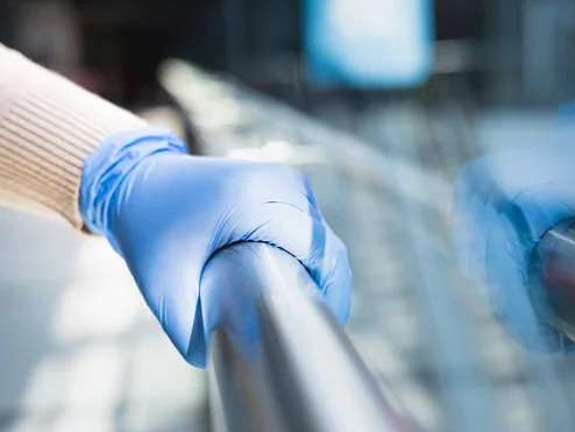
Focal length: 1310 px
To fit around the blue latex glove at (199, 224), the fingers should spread 4.3 inches.
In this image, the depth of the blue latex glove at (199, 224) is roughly 29.4 inches.
